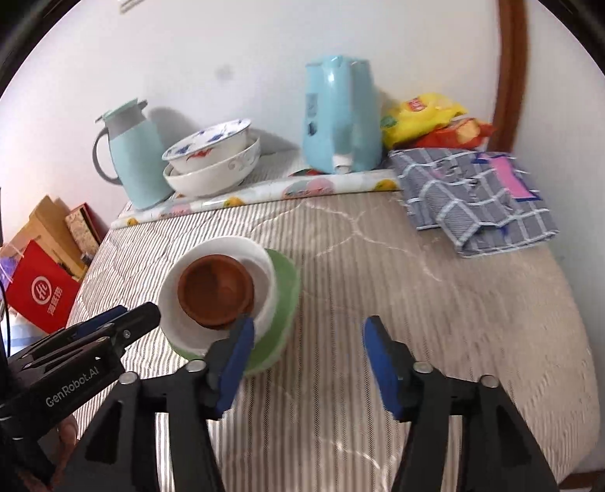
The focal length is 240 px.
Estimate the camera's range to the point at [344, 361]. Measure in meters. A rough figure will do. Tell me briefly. The range from the camera to the point at [344, 361] is 0.21 meters.
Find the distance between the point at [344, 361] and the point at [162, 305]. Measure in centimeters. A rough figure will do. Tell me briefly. Going straight from the point at [344, 361] to the point at [162, 305] covers 18 centimeters.
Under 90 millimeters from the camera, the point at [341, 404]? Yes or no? No.
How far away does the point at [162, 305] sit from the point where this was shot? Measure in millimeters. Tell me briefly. In camera coordinates, the point at [162, 305] has a depth of 197 millimeters.
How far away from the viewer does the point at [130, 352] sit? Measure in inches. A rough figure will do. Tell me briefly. The z-distance from the camera to the point at [130, 352] is 9 inches.
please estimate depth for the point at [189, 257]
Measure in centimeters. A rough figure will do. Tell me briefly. Relative to the camera, the point at [189, 257] sits at a depth of 23 centimeters.
